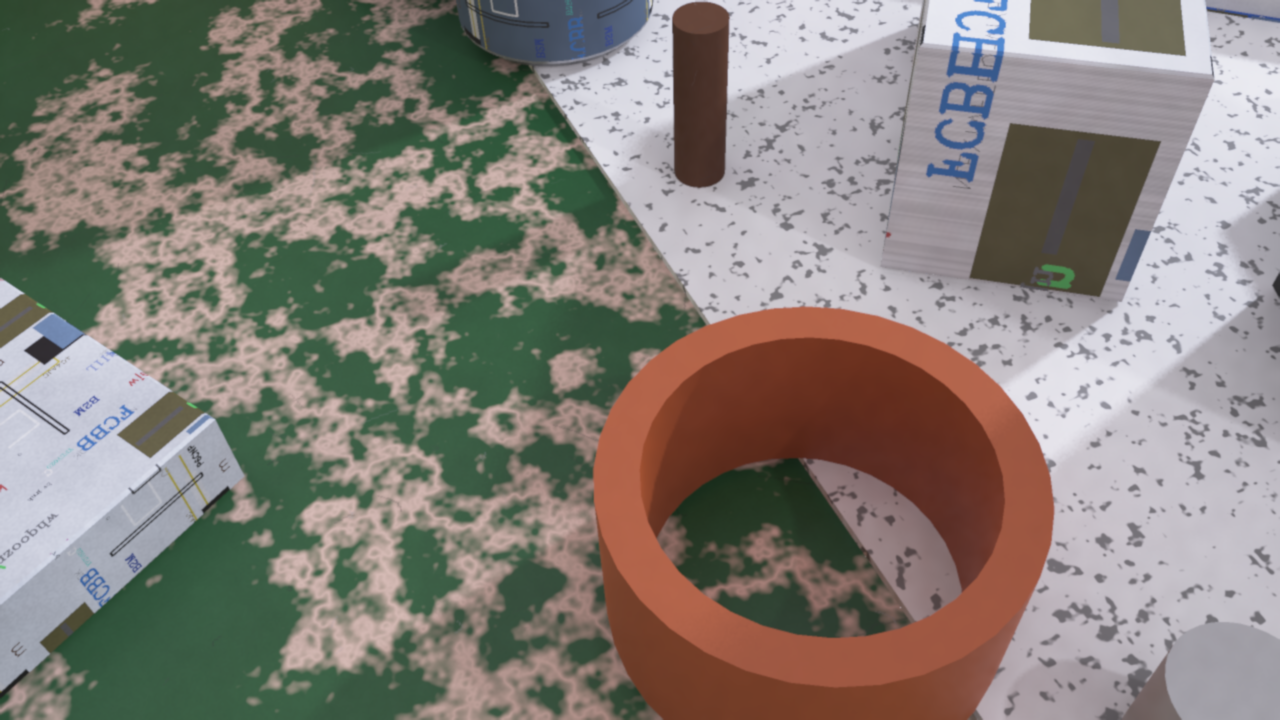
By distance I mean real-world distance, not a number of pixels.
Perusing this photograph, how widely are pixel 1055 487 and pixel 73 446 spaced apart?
0.25m

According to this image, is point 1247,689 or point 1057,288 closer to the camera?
point 1247,689

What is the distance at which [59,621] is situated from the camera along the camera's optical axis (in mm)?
274

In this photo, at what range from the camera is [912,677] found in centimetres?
21.2

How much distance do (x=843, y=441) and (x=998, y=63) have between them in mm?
102

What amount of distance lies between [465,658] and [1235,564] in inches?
7.36

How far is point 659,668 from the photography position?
0.784ft

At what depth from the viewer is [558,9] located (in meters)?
0.40

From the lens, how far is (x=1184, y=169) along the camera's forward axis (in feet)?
1.22

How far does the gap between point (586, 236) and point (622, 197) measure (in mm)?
19

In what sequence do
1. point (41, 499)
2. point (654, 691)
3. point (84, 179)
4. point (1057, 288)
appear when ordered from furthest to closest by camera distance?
point (84, 179), point (1057, 288), point (41, 499), point (654, 691)

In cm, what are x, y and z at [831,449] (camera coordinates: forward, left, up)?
(29.8, -5.0, -2.3)

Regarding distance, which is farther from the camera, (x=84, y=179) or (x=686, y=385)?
(x=84, y=179)

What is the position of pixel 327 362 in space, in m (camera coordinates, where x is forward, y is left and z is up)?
(0.334, 0.091, -0.001)

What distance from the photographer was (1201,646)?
9.01 inches

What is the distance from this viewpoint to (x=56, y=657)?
0.905ft

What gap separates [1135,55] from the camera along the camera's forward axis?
11.05 inches
